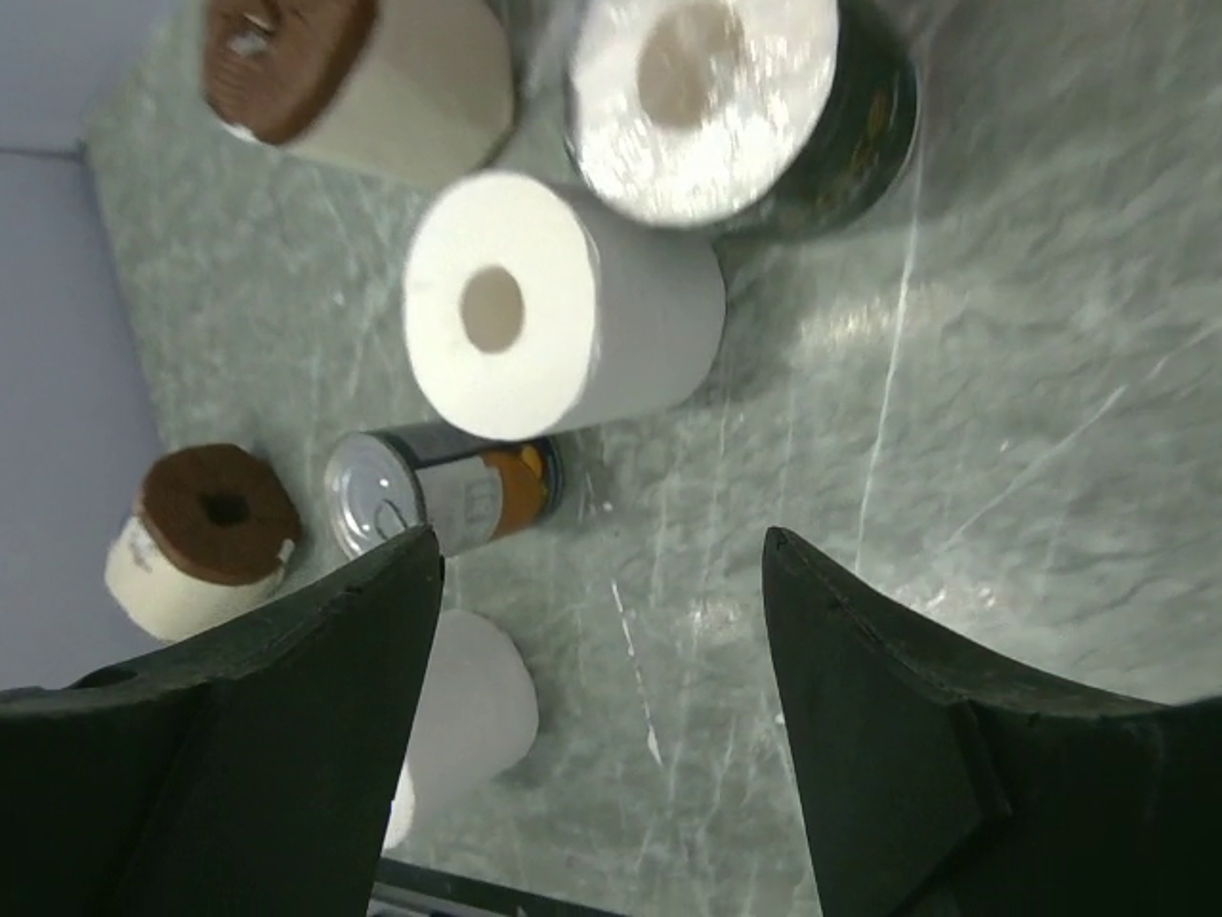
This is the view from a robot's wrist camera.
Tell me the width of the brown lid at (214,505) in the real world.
10.1 centimeters

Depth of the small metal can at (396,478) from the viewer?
34.9 centimeters

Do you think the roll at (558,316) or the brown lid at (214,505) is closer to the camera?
The roll

